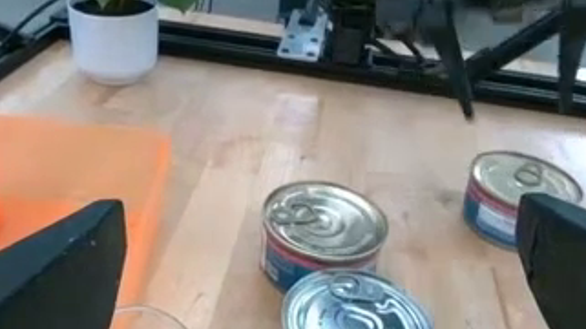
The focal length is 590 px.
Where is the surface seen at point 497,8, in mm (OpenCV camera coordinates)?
(142, -109, 409)

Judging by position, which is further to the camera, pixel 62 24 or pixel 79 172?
pixel 62 24

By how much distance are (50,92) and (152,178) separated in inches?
9.38

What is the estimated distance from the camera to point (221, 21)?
0.830 metres

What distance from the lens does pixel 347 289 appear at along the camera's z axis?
363 mm

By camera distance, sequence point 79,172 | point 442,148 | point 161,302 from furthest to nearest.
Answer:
point 442,148 > point 79,172 > point 161,302

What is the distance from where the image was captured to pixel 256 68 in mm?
714

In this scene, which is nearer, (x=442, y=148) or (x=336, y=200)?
(x=336, y=200)

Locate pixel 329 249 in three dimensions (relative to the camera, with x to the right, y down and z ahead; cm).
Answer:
(2.2, 5.3, 38.0)

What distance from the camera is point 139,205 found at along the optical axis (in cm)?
44.9

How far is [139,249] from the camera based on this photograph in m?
0.394

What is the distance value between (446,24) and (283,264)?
199 mm

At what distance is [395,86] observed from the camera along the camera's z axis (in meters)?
0.706

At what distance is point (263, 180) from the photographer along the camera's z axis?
515 mm

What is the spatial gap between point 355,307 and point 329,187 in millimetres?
106

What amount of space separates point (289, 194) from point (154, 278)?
0.108 m

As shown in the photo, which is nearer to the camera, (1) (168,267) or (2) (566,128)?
(1) (168,267)

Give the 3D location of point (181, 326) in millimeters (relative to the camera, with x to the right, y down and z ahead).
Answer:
(-67, 96, 362)

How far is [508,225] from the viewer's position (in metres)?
0.466

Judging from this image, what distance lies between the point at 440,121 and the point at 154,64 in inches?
12.70

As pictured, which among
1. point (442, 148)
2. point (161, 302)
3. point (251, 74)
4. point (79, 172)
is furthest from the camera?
point (251, 74)

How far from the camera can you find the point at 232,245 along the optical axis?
437 millimetres

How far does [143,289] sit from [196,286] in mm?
34
